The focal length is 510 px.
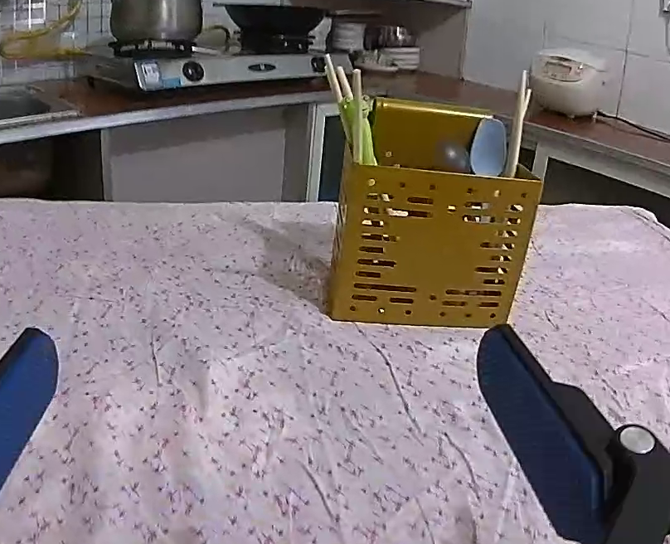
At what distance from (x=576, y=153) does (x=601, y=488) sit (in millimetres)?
1290

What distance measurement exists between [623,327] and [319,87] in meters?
1.120

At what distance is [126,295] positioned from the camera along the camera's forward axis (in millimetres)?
393

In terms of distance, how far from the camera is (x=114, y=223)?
507mm

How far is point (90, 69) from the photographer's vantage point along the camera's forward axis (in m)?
1.167

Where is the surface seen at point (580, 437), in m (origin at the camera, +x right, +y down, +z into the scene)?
(0.042, 0.029, 0.077)

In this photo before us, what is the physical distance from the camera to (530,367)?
0.098m

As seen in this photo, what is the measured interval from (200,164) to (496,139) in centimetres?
93.1

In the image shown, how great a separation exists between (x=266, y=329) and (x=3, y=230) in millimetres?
305

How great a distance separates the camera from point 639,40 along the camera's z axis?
55.22 inches

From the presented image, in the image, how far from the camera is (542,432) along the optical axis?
88 mm

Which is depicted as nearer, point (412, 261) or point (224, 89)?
point (412, 261)

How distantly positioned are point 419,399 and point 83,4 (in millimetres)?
1479

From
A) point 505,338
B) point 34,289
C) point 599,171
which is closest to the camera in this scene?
point 505,338

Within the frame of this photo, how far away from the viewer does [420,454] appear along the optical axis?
29.7cm

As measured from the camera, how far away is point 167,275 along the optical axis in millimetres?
427

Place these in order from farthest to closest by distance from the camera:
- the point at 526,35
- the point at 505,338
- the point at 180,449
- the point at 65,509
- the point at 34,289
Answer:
the point at 526,35
the point at 34,289
the point at 180,449
the point at 65,509
the point at 505,338

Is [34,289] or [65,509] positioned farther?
[34,289]

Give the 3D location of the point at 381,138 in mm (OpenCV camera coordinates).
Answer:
(40, -112, 422)

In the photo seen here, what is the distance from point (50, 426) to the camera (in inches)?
10.33

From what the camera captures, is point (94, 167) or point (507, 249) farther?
point (94, 167)

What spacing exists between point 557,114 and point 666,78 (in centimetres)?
47.0

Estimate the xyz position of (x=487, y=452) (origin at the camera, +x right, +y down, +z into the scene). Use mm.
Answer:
(97, 115, 301)
